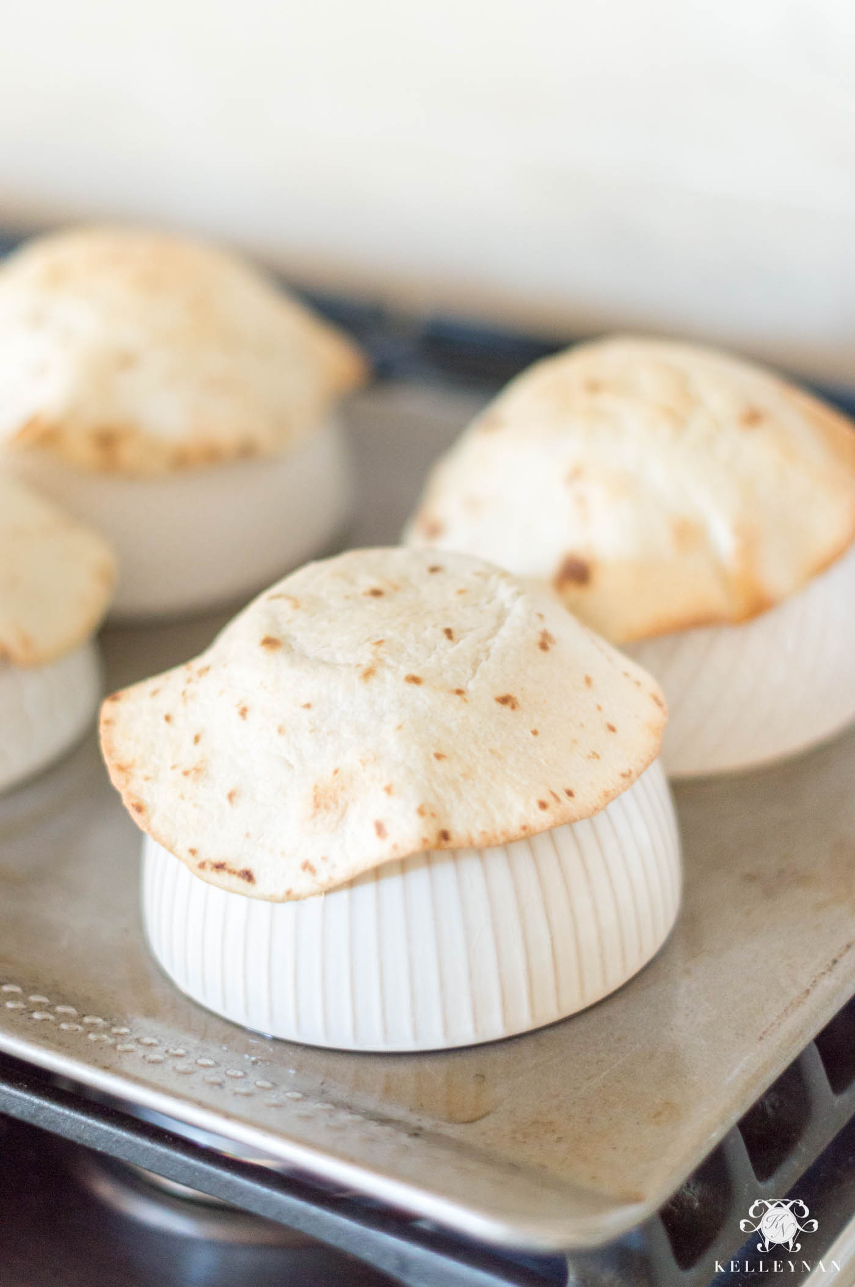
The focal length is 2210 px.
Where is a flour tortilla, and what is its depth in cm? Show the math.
Position in the image: (380, 726)
Edges: (110, 772), (650, 680)
Size in pixels = sqrt((650 - 110)^2 + (772 - 680)^2) = 548 px
True size: about 13.2 cm
Distance from the camera = focal length * true size / size in pixels = 2210 * 13.2 / 548 = 53.2 cm
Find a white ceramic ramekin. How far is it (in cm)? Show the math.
Position in the image: (432, 935)
Edges: (170, 973), (679, 896)
Size in pixels = sqrt((679 - 170)^2 + (973 - 896)^2) = 515 px
True size: about 12.3 cm
Distance from the camera = focal length * true size / size in pixels = 2210 * 12.3 / 515 = 52.8 cm
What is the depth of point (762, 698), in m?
0.626
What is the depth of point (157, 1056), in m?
0.531
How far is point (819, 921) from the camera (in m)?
0.575
